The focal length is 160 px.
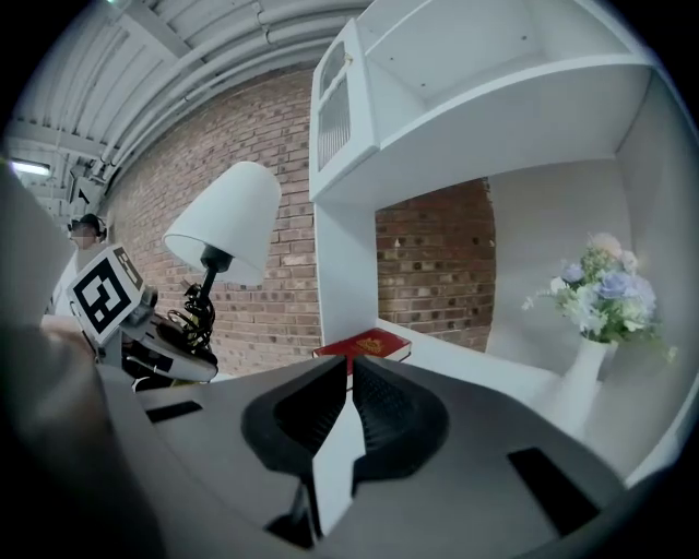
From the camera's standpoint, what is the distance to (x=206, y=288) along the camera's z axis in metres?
0.185

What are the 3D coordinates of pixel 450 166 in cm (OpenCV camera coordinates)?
(20.0, -22.2, 26.5)

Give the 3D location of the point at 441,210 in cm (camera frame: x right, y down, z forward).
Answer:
(42.2, -30.9, 67.9)

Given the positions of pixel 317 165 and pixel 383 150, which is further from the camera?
pixel 317 165

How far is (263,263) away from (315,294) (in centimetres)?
56.0

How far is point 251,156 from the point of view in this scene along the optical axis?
70.6 cm

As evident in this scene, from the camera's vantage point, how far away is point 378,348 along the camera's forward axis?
1.543ft

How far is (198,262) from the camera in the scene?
220mm

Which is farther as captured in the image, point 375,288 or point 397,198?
point 375,288

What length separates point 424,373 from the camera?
76mm

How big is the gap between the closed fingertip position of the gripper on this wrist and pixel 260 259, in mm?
163

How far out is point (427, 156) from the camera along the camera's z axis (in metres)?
0.243

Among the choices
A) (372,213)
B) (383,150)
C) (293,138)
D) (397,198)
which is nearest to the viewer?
(383,150)

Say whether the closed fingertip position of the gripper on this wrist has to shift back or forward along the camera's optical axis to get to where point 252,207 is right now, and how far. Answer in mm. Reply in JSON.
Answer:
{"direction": "forward", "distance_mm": 78}

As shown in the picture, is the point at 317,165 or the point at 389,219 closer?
the point at 317,165

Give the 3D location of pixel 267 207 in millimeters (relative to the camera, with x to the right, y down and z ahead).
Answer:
(-118, -97, 209)

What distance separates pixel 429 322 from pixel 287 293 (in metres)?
0.701

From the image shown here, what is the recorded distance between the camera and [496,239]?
66.3 centimetres

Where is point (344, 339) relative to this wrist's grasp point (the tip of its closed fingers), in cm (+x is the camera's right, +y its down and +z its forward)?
(-1.4, 16.3, 44.4)

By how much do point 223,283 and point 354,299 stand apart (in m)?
0.758

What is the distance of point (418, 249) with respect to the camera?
70.7 cm

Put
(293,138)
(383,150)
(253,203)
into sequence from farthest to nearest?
(293,138)
(383,150)
(253,203)

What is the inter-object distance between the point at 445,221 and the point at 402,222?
0.207 meters

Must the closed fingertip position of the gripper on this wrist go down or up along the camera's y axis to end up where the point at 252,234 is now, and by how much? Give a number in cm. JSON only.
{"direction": "up", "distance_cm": 10.6}

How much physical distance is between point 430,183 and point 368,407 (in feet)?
1.490

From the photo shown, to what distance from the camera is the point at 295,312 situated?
2.541ft

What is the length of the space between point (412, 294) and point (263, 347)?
32.65 inches
